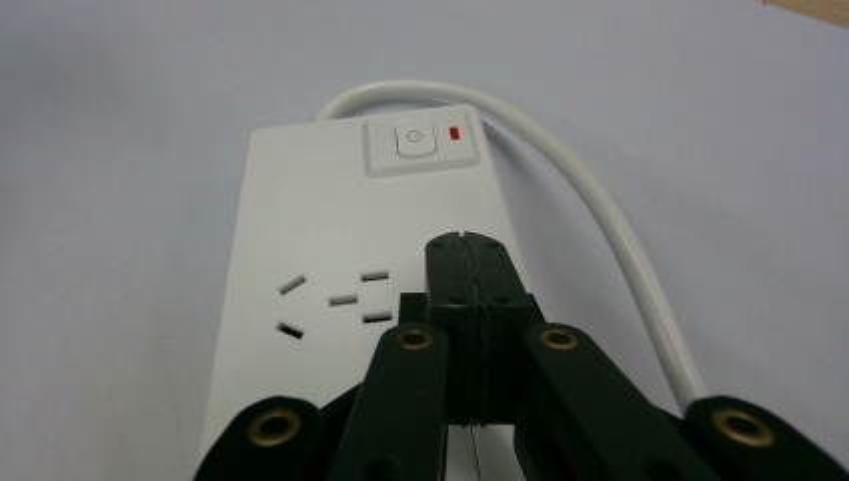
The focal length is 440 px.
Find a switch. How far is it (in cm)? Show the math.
Pixel: (413, 129)
Edge pixels: (397, 138), (433, 138)
Size in pixels = 433 - 397 = 36 px
Physical size ≈ 1.2 cm
Distance from the camera = focal length × physical size / size in pixels = 440 × 1.2 / 36 = 14.7 cm
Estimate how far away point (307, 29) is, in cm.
24.5
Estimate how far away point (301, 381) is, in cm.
10.5
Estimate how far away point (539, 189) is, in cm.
17.0
